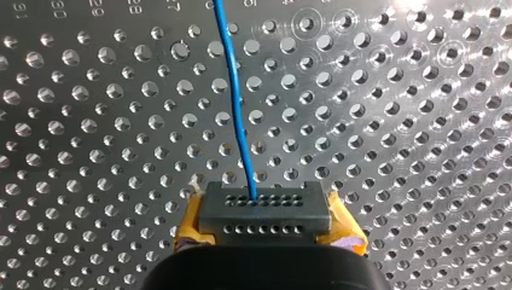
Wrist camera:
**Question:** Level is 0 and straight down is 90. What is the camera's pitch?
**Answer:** Roughly 66°.

